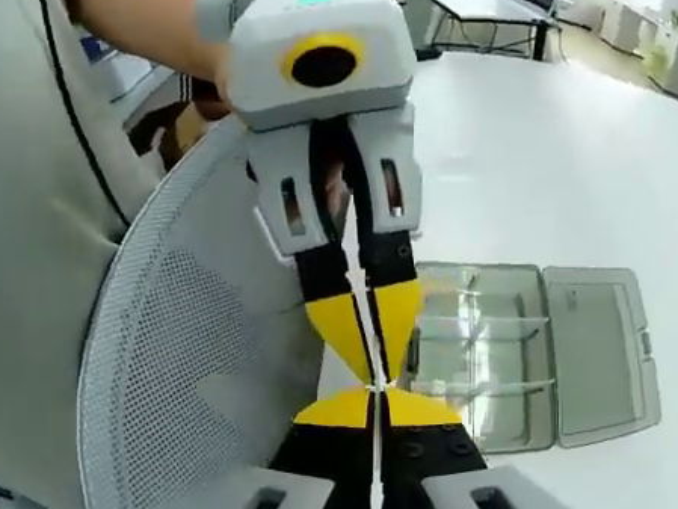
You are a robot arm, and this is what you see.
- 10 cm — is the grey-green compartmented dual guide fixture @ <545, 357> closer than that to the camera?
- No.
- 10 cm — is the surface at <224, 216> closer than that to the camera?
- No.
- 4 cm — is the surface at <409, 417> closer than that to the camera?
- No.
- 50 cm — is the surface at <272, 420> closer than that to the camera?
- Yes.
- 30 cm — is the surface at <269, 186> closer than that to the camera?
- Yes.
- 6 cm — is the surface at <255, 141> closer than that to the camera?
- No.
